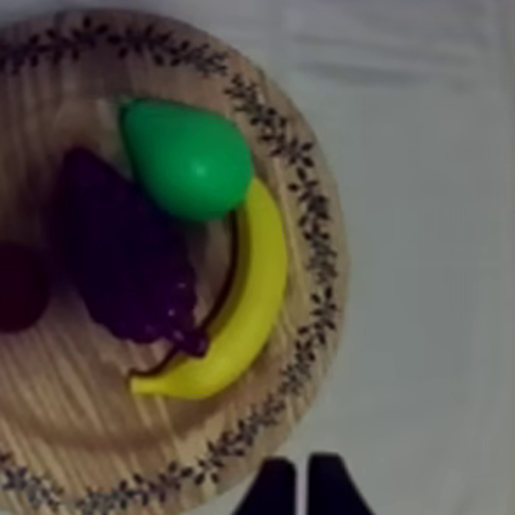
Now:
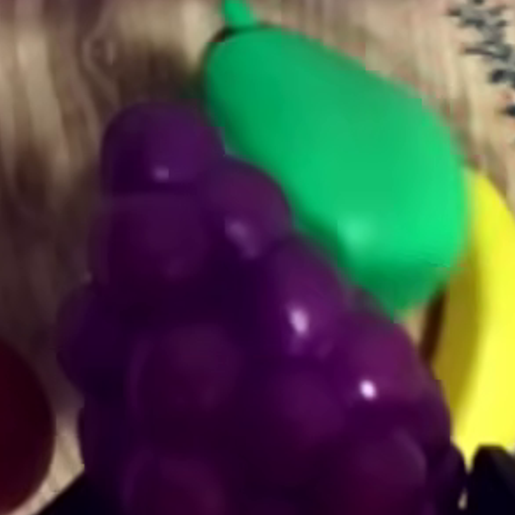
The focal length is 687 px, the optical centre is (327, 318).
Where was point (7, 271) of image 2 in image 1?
[22, 225]
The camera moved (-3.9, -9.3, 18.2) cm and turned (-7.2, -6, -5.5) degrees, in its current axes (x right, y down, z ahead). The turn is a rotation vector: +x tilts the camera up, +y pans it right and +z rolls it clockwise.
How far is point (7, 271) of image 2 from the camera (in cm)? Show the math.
Same point in image 1: (22, 225)
Lens distortion: too large to triangulate
Estimated depth ~ 15.5 cm
